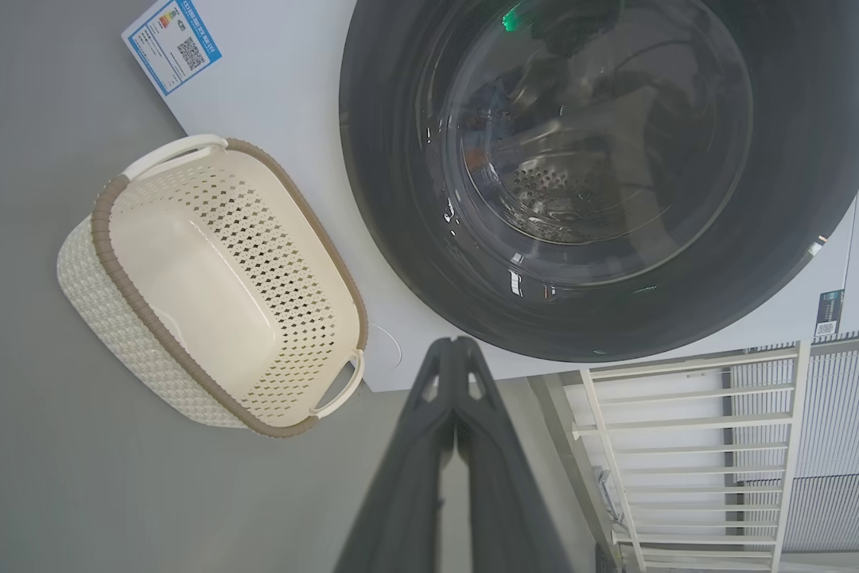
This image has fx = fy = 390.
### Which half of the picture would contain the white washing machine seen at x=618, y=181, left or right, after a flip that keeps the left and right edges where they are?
right

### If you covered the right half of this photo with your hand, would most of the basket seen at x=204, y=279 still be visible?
yes

